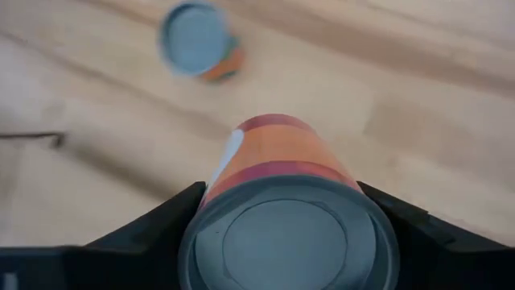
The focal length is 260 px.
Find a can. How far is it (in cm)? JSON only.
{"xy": [201, 47], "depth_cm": 23.4}
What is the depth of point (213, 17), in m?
0.229
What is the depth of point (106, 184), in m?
0.280
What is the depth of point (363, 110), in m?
0.261
